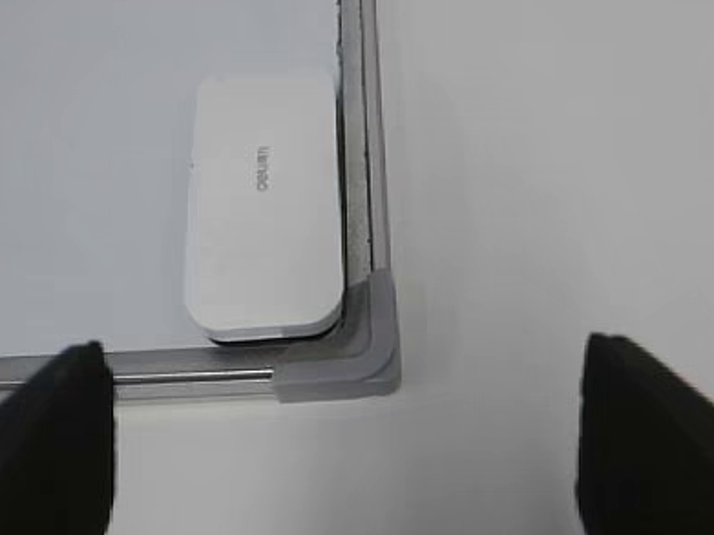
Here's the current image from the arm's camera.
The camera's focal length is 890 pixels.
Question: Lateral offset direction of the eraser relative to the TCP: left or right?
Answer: Left

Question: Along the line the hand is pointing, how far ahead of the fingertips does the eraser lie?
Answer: 0.229 m

